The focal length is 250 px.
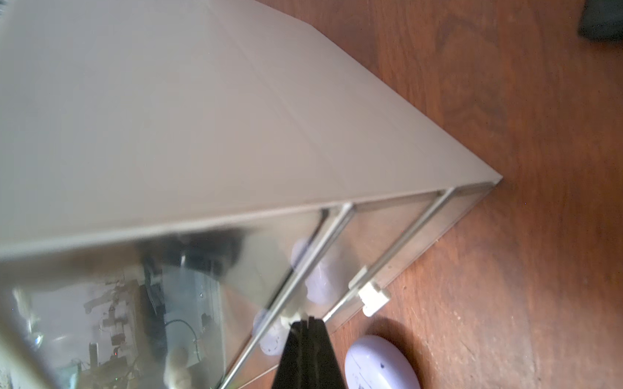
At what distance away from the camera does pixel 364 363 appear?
0.148 metres

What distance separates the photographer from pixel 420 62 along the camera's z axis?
0.426ft

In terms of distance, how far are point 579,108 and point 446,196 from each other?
0.198 feet

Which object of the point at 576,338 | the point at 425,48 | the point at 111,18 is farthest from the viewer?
the point at 425,48

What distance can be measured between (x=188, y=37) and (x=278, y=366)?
0.321 ft

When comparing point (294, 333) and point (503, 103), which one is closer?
point (294, 333)

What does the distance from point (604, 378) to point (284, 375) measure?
0.114m

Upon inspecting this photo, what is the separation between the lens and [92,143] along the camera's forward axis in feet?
0.144

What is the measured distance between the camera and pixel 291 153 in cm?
6.0

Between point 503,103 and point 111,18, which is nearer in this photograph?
point 111,18

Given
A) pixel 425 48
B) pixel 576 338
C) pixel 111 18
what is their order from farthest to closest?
1. pixel 425 48
2. pixel 576 338
3. pixel 111 18

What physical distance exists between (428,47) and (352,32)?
0.056m

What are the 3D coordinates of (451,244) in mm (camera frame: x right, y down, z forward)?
(70, 23, 124)

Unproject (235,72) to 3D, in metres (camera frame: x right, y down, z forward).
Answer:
(-0.023, -0.034, 0.075)

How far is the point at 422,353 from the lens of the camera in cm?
14.0

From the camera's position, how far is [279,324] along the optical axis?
0.304ft

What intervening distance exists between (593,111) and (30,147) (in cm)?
15.0

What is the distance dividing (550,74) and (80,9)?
0.508 feet

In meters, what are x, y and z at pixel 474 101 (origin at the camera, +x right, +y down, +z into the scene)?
(0.074, -0.039, 0.113)

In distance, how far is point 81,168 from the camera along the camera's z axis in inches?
1.58

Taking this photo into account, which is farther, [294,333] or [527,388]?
[527,388]

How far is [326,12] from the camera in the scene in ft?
0.580

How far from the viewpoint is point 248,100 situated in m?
0.068
